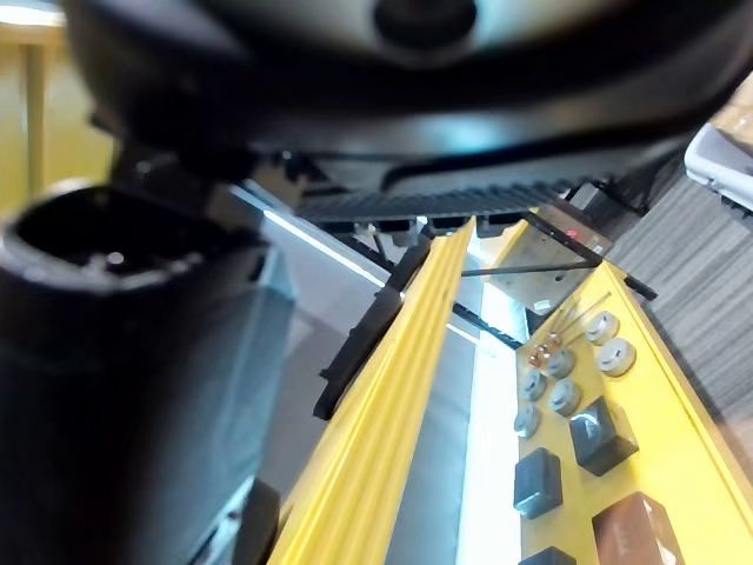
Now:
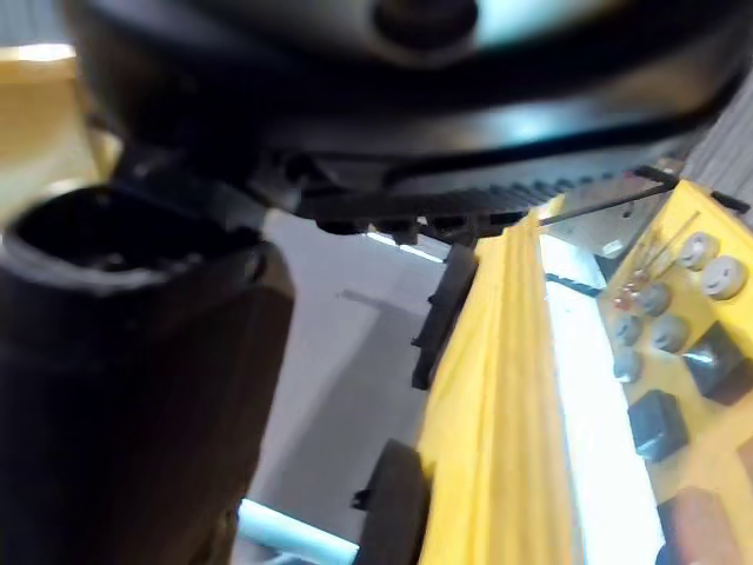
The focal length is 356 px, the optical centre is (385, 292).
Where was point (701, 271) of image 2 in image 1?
[601, 347]
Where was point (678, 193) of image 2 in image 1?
[599, 272]
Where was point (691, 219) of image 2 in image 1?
[603, 298]
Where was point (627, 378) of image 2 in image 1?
[524, 433]
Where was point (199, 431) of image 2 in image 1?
on the gripper
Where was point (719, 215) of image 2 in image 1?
[625, 300]
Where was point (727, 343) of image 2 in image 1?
[606, 418]
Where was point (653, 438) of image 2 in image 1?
[531, 495]
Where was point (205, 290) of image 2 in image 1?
on the gripper
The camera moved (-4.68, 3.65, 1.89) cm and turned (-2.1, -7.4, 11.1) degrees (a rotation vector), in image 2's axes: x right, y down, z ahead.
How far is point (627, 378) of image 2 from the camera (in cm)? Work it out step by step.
In image 1: (524, 433)
Lens distortion: small
With the camera's turn undone = (524, 433) rotated by (2.1, 7.4, -11.1) degrees = (603, 392)
Disparity in x = 603 - 627 = -24 px
Pixels from centre = 603 - 385 = 218 px
Depth = (focal length * move right - pixels from centre * move ahead) / disparity = (356 * (-4.68) - 218 * 1.89) / (-24) = (-1666.08 - 412.02) / (-24) = -2078.1 / (-24) = 86.6 cm
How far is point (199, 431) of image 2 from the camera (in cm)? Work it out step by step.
In image 1: it moves with the camera, so can't triangulate
Estimated depth ~ 4.9 cm
